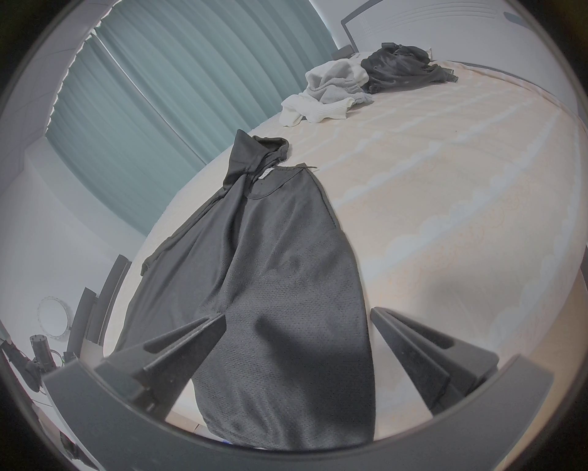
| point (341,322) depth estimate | 8 cm |
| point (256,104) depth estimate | 117 cm |
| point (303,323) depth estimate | 9 cm |
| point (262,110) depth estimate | 121 cm |
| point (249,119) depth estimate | 125 cm |
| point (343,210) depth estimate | 14 cm |
